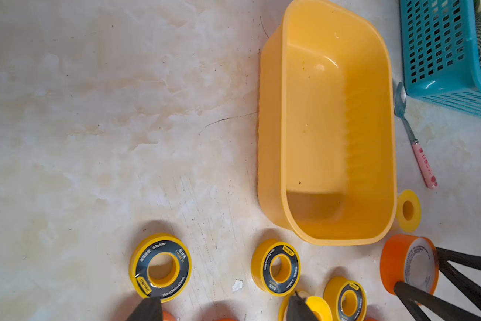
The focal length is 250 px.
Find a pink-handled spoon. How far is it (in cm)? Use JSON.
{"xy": [401, 93], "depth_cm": 39.2}
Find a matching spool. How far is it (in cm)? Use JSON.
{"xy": [273, 252], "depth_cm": 26.6}
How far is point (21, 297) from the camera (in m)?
0.194
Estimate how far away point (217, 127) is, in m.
0.272
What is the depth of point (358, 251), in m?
0.336
